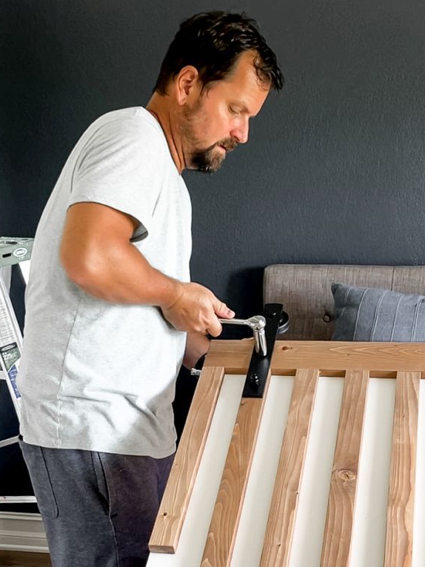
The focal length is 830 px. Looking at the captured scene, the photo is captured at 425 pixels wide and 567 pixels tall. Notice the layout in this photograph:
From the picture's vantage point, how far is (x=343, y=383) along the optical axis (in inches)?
56.9

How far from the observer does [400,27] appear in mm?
2602

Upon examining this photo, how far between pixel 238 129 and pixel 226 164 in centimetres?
106

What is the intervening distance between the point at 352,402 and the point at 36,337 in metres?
0.60

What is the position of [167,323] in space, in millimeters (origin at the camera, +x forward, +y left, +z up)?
(1594, 86, -76)

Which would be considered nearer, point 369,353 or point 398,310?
point 369,353

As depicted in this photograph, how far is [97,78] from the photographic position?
2787 mm

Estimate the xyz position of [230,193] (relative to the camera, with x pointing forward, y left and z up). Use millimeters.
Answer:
(2767, -59, 296)

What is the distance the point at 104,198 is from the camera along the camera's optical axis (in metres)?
1.42

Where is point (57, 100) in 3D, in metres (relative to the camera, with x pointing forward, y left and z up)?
(2.82, 0.52, 0.62)

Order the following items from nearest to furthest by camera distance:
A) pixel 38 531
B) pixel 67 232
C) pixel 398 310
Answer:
1. pixel 67 232
2. pixel 398 310
3. pixel 38 531

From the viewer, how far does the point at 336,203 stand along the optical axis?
8.87 feet

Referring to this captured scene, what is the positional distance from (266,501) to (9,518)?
6.67ft

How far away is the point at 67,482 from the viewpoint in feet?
5.10

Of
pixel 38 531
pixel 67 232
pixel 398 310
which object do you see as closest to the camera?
pixel 67 232

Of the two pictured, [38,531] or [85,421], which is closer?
[85,421]

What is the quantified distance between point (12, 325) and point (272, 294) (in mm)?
822

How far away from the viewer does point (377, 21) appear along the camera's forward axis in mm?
2612

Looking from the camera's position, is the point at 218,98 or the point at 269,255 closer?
the point at 218,98

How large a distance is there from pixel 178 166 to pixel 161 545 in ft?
2.70

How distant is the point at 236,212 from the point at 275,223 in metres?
0.13

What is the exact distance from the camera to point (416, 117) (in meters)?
2.63

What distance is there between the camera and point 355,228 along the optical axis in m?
2.70
